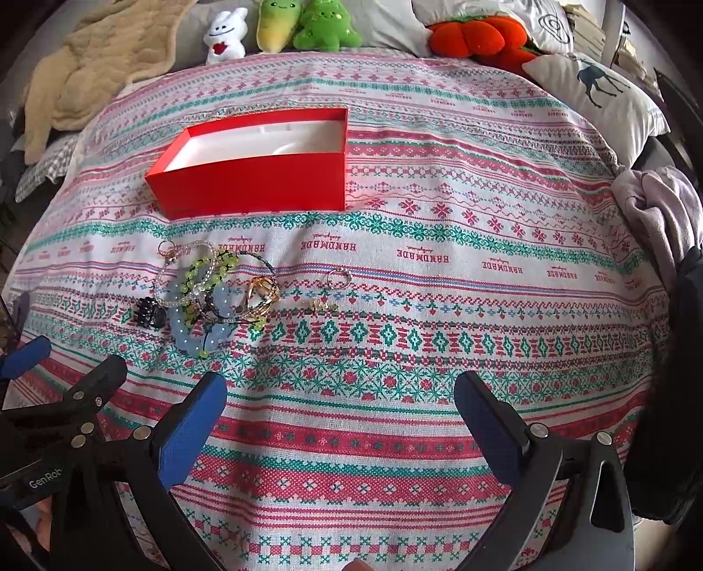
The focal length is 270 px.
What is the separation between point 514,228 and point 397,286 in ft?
0.464

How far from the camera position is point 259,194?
20.7cm

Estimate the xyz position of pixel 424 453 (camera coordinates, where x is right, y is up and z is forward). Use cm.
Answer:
(4.5, -8.9, 12.9)

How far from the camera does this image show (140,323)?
16.2 cm

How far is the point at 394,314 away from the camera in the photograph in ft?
0.588

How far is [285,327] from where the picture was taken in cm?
17.8

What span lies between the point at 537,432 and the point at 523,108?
1.618 feet

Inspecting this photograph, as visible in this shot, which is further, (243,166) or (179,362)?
(243,166)

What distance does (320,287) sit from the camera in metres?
0.187

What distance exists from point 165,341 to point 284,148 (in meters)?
0.194

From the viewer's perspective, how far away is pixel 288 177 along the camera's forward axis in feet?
0.630

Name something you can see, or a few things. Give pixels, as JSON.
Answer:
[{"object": "lilac cloth", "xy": [659, 206]}, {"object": "deer pillow", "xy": [602, 92]}, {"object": "orange plush", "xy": [478, 34]}, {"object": "beige blanket", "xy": [96, 61]}]

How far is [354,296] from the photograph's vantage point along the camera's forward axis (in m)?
0.183

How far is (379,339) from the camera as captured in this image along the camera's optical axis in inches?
6.40

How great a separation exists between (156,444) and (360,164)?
28.1cm

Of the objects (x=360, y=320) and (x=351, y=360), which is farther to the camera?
(x=360, y=320)

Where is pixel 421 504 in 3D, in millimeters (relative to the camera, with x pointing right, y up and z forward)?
(45, -119, 117)
